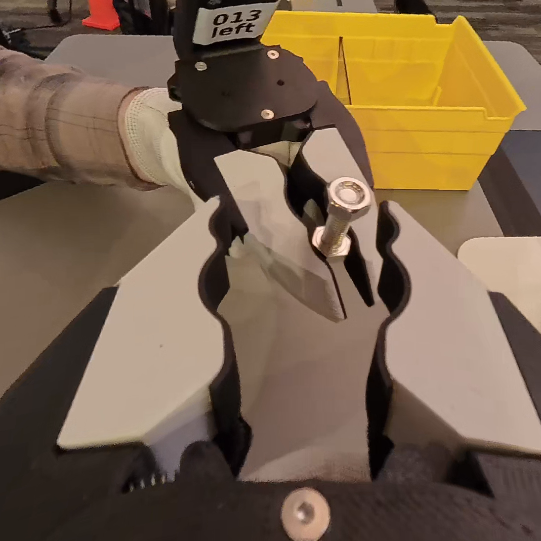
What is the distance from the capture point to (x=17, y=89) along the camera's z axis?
33.2cm

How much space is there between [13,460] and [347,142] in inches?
7.09

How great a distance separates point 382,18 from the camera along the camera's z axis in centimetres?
44.0

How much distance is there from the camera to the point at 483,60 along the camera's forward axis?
373mm

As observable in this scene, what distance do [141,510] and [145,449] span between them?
0.041 ft

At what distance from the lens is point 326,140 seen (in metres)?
0.196

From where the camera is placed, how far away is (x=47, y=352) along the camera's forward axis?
0.081m

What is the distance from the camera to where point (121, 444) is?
0.066m

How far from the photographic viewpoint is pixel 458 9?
11.506 feet

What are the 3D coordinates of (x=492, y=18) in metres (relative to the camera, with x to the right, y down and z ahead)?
(2.068, -2.341, 3.347)

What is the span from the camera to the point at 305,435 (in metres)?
0.266

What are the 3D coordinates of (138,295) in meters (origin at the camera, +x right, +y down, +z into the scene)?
(-0.029, 0.005, 0.093)

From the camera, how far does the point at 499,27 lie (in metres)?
3.231

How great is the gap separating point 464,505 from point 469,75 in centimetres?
47.3

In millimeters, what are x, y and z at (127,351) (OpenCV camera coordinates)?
(-27, 15, 80)
